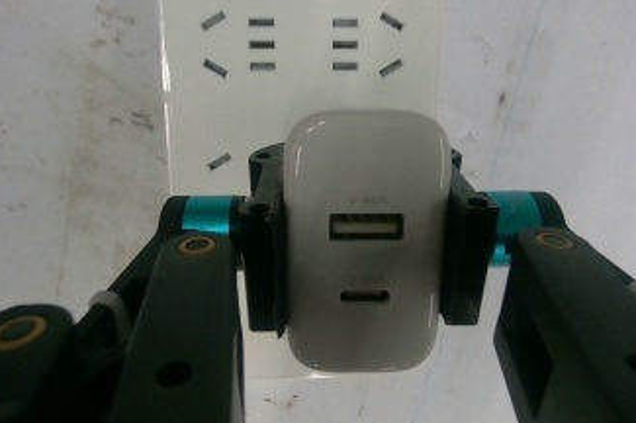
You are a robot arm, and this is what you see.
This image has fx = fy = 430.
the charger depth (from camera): 7.8 centimetres.
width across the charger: 3.0 centimetres.
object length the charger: 5.2 centimetres.
